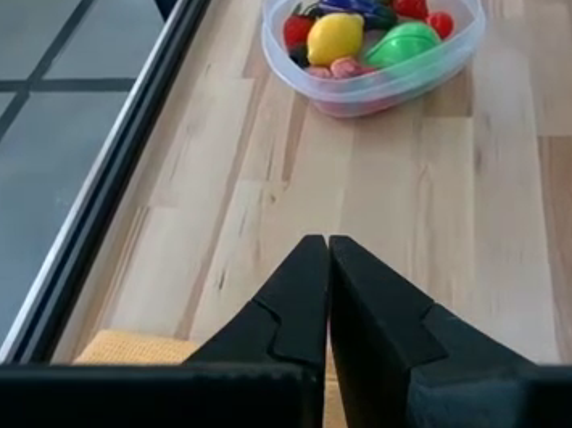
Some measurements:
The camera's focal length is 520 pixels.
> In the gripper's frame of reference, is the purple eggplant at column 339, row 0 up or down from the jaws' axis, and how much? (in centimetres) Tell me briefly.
Go 4cm up.
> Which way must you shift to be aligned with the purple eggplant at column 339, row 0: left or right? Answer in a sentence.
Compared with the jaws, the purple eggplant at column 339, row 0 is off to the right.
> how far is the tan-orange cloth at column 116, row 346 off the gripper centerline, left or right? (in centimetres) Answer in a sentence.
The lateral move that lines the hand up with the tan-orange cloth at column 116, row 346 is 12cm to the left.
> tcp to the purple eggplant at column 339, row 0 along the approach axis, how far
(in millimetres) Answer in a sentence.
Along the tool axis, the purple eggplant at column 339, row 0 sits beyond the tool tip by 395mm.
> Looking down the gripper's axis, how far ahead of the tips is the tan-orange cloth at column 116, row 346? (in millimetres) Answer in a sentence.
The gripper's remaining advance to be level with the tan-orange cloth at column 116, row 346 is 182mm.
